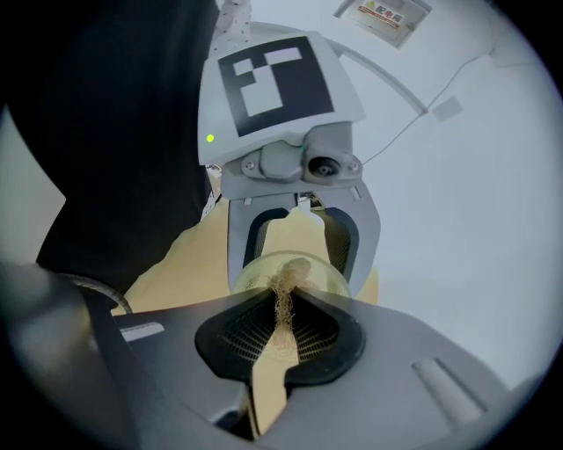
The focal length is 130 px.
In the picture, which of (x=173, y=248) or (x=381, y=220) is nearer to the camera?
(x=173, y=248)

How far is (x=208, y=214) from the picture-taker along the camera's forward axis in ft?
0.987

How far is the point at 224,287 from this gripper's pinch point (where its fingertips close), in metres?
0.184

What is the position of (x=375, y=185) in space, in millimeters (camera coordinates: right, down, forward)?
(657, -257, 815)

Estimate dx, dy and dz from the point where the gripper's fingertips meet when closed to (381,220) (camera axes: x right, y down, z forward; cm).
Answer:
(52.2, -5.9, 49.3)

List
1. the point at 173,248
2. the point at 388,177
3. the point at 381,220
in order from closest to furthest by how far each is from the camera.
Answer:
the point at 173,248 → the point at 381,220 → the point at 388,177

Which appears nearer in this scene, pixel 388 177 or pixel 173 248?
pixel 173 248

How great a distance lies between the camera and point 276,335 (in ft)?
0.241

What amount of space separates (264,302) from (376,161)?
1.120 m

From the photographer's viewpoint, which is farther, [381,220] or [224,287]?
[381,220]

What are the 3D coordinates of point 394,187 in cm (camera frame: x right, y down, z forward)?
(64.0, -19.3, 61.6)

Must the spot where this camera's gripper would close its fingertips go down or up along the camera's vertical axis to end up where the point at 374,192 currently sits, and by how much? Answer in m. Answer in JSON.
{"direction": "up", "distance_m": 0.245}

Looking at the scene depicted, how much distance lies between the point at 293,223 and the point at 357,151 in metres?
0.850

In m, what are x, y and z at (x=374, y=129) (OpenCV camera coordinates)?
(0.623, -0.622, 0.689)

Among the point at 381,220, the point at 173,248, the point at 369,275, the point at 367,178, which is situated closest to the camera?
the point at 173,248

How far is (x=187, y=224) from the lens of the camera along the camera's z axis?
0.251 m

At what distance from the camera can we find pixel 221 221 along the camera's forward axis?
1.007 feet

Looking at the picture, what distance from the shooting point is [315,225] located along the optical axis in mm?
438

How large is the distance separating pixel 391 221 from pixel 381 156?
0.550 metres

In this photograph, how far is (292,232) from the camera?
0.382 metres

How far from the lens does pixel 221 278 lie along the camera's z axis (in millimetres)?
241

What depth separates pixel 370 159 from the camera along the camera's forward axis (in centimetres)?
81.8

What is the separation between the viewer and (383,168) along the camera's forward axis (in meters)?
0.806

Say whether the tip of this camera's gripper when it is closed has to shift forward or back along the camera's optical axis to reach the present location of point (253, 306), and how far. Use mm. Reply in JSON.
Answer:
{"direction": "back", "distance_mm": 49}

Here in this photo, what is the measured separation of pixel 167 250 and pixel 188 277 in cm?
7.1

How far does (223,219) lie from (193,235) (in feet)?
0.268

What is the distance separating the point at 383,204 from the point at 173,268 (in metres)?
0.917
